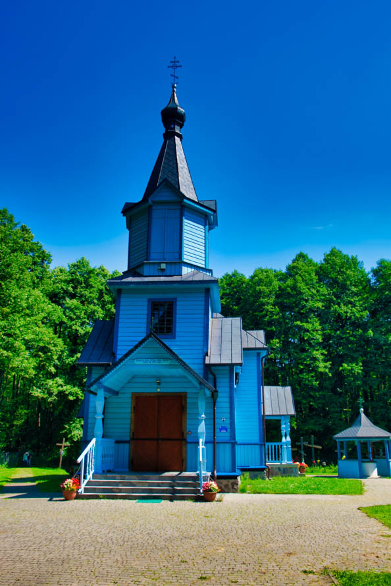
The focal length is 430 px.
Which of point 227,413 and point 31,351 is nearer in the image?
point 227,413

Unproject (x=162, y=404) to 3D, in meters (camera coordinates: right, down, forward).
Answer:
(-1.18, 4.05, 15.76)

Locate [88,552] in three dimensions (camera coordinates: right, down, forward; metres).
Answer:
(-1.59, 3.86, 6.46)

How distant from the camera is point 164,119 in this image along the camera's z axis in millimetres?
21296

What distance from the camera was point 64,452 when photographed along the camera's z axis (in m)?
30.7

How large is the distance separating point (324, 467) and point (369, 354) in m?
10.6

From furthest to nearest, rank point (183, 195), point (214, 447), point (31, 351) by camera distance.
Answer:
1. point (31, 351)
2. point (183, 195)
3. point (214, 447)

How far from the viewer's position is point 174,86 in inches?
845

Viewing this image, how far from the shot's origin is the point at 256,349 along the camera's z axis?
19.1 m

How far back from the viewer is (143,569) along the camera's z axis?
563 cm

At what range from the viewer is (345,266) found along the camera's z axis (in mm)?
37006

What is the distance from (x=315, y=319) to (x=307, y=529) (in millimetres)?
27321

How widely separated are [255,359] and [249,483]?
5314mm

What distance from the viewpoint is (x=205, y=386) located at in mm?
14238

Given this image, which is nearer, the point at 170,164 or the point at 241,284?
the point at 170,164

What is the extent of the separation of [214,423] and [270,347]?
2039 centimetres

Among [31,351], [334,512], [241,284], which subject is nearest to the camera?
[334,512]

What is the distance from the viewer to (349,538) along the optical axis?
7.23 m

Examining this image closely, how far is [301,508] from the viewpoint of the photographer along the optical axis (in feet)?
34.3

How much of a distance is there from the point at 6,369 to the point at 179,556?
23.9m

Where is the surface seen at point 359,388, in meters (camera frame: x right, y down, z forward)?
(12.93, 7.49, 33.87)

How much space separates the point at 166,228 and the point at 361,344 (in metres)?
22.2

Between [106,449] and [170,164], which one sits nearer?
[106,449]
